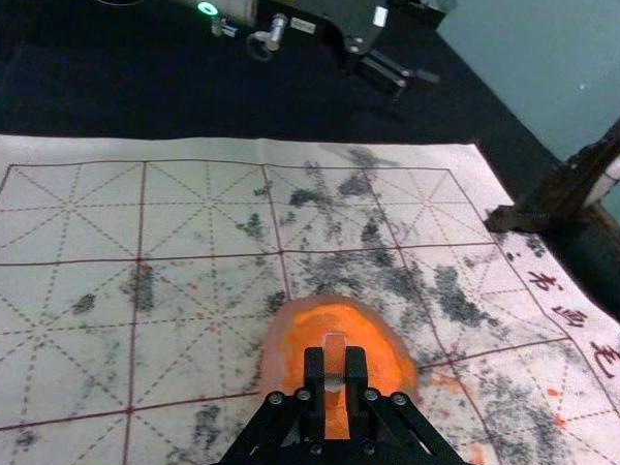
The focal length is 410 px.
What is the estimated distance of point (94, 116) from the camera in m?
0.366

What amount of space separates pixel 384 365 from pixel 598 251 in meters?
0.266

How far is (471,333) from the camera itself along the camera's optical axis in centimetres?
28.8

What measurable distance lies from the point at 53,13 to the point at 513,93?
1.913 ft

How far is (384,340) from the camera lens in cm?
25.3

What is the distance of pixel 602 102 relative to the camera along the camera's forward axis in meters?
0.425

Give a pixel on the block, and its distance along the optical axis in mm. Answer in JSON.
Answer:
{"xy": [335, 355], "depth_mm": 155}

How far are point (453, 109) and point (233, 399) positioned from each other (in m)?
0.440

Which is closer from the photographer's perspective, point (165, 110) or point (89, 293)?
point (89, 293)

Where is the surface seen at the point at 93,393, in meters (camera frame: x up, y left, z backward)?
(-0.086, 0.116, -0.218)

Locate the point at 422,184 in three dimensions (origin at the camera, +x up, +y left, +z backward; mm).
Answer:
(47, -109, -394)

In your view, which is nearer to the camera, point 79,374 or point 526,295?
point 79,374

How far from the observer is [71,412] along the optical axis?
210mm

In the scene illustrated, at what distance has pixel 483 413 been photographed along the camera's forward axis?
0.803ft

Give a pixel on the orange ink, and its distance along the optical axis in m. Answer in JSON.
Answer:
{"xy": [378, 362], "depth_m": 0.245}

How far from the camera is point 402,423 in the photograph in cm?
12.2

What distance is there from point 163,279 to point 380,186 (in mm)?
211

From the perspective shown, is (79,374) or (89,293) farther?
(89,293)

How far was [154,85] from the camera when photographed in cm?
41.6
